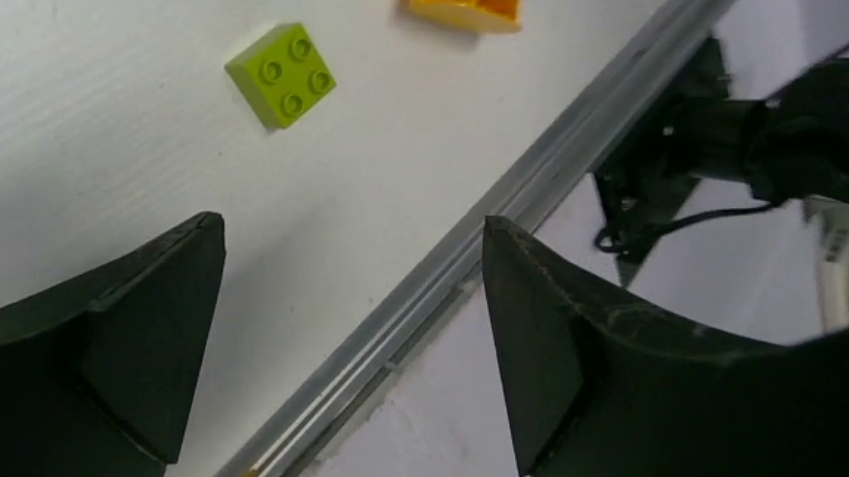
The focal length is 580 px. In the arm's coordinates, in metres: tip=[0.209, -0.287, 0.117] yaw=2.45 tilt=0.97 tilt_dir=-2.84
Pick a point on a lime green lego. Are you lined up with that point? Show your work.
Lime green lego: pixel (282, 76)
Going straight down, the gripper lands at: (193, 178)
Gap right in the image ≈ 0.029 m
Gap up in the image ≈ 0.040 m
Image right, in the arm's axes = (cos(yaw), sin(yaw)) = (cos(2.45), sin(2.45)) = (-0.770, 0.638)
Image up, in the arm's axes = (-sin(yaw), cos(yaw)) = (-0.638, -0.770)
Move = gap right × image right + gap up × image up = 0.029 × (-0.770, 0.638) + 0.040 × (-0.638, -0.770) = (-0.048, -0.012) m
New position = tip + move = (0.209, -0.287) + (-0.048, -0.012) = (0.161, -0.299) m
Distance to move = √((-0.048)² + (-0.012)²) = 0.049 m
Lined up (within 0.02 m)? 0.049 ≥ 0.02, so no
